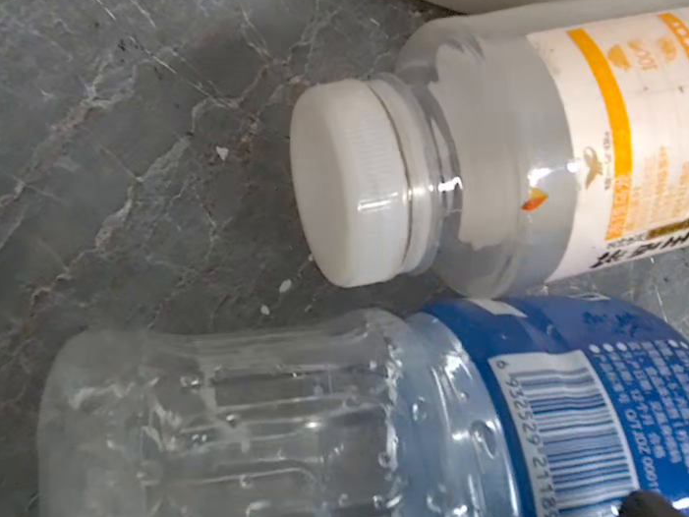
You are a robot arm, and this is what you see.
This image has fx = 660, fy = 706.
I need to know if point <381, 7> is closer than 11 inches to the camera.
yep

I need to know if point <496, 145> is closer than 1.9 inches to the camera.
nope

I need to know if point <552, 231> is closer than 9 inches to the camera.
yep

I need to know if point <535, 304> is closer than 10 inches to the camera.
yep

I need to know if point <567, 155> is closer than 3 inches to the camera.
nope

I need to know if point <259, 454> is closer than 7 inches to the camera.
yep

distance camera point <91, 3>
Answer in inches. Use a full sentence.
From the viewpoint of this photo, point <91, 3> is 5.9 inches away.

